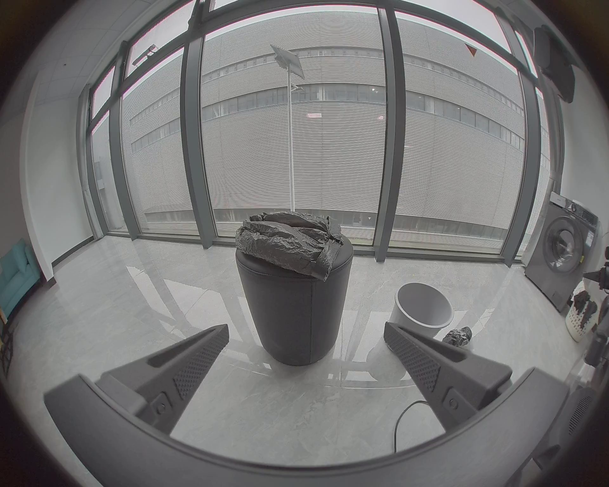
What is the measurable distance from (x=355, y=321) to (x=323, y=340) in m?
0.301

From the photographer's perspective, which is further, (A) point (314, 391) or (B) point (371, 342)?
(B) point (371, 342)

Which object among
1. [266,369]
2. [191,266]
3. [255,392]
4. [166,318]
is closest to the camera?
[255,392]

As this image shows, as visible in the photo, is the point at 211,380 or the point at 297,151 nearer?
the point at 211,380

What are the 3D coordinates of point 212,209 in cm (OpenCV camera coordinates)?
(-83.5, -31.4, 133.1)

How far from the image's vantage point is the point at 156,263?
1115mm

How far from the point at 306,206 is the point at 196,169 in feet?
3.121

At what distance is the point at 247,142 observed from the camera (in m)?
1.048

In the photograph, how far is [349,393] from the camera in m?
0.437

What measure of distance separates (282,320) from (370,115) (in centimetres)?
122.9

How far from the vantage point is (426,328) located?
0.408 metres

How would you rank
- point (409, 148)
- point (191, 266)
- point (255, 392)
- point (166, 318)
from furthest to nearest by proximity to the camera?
point (191, 266)
point (409, 148)
point (166, 318)
point (255, 392)

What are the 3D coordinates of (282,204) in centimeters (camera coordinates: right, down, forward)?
(-17.6, -29.9, 122.8)

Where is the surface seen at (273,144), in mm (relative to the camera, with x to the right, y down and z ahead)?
(-227, -704, 1035)

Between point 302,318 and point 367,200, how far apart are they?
0.988 m

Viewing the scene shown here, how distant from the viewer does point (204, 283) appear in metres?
0.948

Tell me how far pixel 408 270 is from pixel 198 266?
1528 mm

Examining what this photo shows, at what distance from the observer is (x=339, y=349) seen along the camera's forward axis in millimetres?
605

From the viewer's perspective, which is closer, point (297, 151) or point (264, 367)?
point (264, 367)

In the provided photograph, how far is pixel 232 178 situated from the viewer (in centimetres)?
118.6

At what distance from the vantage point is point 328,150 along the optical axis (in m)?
1.007

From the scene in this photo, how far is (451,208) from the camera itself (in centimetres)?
99.2

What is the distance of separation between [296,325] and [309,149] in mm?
1053
